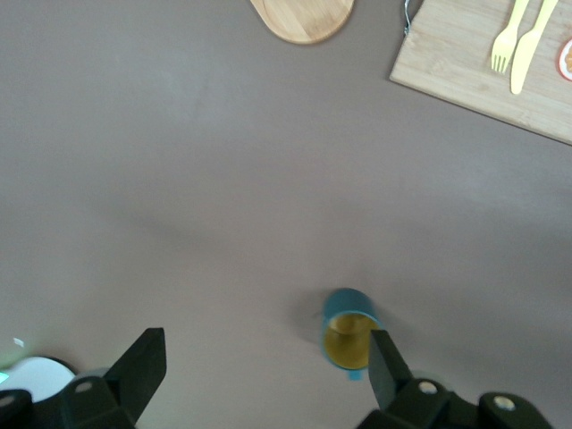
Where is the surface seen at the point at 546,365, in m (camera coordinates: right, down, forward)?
(0.382, 0.218, 0.509)

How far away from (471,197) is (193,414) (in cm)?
56.2

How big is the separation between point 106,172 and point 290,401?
472 millimetres

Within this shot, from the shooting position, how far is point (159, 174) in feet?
1.762

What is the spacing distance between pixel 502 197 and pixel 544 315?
7.31 inches

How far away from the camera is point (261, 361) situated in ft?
1.821

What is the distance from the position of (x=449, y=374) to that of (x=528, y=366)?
115mm

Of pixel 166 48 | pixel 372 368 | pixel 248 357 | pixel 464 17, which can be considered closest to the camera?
pixel 372 368

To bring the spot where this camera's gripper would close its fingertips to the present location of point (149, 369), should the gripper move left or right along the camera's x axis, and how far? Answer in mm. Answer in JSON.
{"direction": "left", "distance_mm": 45}

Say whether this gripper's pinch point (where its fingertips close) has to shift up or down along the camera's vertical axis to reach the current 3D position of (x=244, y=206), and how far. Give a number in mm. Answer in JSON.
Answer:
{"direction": "up", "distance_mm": 81}

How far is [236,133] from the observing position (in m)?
0.518

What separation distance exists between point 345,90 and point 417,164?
0.148m

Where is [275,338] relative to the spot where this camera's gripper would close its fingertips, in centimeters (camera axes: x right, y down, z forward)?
(-1.0, 12.8, 38.4)

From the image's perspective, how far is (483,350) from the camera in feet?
1.694

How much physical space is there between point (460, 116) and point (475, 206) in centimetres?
13.0

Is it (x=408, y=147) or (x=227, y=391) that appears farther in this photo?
(x=227, y=391)

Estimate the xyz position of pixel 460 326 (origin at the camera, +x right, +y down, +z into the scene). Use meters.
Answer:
(0.258, 0.162, 0.516)

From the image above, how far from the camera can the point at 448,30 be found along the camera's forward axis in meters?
0.457

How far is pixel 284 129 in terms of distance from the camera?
51.0 cm

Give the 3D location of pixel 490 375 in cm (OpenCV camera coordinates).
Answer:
(30.5, 23.8, 52.0)

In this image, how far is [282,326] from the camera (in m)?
0.545

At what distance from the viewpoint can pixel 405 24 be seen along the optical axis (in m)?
0.476

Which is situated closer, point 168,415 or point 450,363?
point 450,363

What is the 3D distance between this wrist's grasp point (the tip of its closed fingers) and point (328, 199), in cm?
36.9

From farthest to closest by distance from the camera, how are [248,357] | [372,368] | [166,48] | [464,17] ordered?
1. [248,357]
2. [166,48]
3. [464,17]
4. [372,368]

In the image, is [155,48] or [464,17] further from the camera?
[155,48]

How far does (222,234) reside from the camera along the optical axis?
0.538 meters
